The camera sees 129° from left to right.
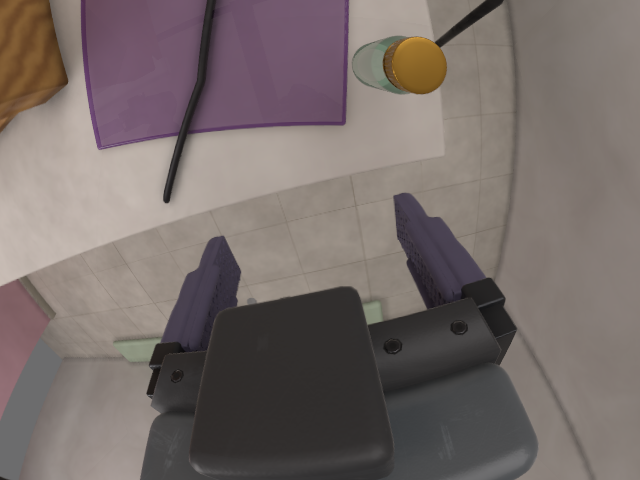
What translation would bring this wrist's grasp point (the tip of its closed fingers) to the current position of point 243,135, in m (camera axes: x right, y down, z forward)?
(-0.078, -0.110, 0.127)

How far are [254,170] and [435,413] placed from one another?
0.301 m

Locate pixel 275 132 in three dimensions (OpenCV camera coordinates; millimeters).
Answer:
(-47, -114, 286)

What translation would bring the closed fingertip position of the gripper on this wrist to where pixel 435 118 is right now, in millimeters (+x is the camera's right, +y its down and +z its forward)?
(136, -136, 128)

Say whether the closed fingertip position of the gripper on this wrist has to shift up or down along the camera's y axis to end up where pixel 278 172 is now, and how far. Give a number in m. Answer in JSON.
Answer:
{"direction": "up", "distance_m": 0.073}

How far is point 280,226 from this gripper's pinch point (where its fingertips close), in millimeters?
1066

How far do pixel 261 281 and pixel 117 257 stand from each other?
793mm

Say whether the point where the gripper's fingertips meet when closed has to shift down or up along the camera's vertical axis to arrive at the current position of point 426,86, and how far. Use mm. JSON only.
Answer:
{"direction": "up", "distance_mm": 98}

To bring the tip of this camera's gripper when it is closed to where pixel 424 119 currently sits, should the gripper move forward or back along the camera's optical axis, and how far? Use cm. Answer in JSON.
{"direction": "forward", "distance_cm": 12.9}

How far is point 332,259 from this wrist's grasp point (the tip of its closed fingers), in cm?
117.8

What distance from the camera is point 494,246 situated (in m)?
1.374

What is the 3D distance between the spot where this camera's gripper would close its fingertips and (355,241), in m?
1.137

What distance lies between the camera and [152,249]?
1.222 m

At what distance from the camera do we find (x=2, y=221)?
0.291 metres

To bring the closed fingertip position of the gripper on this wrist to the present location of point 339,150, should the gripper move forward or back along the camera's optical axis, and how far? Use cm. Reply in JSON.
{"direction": "forward", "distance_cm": 14.5}

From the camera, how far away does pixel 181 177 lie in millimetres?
304

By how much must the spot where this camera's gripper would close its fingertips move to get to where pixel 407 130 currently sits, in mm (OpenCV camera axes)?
(103, -120, 135)

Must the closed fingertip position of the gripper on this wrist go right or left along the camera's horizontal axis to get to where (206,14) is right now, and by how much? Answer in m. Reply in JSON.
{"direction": "left", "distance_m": 0.105}

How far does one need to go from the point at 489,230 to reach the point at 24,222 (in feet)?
5.650

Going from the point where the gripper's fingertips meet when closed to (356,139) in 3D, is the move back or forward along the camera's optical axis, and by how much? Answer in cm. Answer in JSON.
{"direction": "forward", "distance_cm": 13.9}
